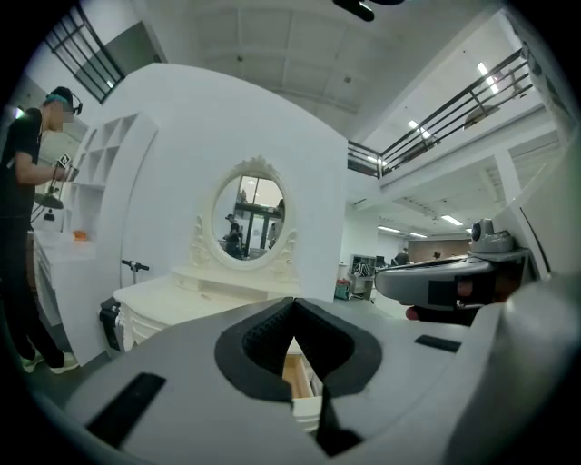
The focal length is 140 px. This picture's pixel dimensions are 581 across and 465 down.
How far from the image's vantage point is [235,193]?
835mm

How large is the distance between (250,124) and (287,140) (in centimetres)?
31.5

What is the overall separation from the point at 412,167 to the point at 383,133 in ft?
7.19

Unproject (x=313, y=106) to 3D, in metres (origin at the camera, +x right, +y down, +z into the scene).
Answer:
(0.704, -4.008, 3.534)

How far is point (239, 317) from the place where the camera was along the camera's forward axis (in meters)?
0.07

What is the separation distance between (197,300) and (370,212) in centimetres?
498.7

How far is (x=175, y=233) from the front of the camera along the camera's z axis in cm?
72.7

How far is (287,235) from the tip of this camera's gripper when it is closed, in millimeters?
712

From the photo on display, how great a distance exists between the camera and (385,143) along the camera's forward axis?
10.740ft

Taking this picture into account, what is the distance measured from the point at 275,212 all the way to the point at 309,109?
4.77 m

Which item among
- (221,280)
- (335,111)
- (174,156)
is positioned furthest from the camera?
(335,111)

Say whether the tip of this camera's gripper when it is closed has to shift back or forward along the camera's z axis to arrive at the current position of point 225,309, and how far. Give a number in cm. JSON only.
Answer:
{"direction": "forward", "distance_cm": 42.2}

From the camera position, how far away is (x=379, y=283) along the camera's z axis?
0.371 ft

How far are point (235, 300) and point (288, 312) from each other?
691 millimetres

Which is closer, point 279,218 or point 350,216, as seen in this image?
point 279,218

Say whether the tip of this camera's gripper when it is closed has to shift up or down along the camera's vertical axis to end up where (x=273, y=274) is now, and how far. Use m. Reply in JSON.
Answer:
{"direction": "down", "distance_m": 0.217}

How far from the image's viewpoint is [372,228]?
429.4 centimetres

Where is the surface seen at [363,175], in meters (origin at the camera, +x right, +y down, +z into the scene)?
(1.715, -1.299, 2.940)

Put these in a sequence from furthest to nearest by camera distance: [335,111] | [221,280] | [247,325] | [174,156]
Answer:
[335,111], [174,156], [221,280], [247,325]

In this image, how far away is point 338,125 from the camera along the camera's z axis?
3.71m

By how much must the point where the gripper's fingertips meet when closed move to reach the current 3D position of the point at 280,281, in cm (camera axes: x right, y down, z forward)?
(-8.0, 25.6, 68.3)

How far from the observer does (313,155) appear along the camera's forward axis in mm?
936

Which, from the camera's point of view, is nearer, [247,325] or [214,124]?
[247,325]

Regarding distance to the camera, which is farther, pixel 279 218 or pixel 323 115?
pixel 323 115

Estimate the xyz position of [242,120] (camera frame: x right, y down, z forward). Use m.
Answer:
(-0.379, -0.846, 0.857)

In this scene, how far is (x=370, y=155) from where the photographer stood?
313.6 centimetres

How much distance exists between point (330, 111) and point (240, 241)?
16.722 feet
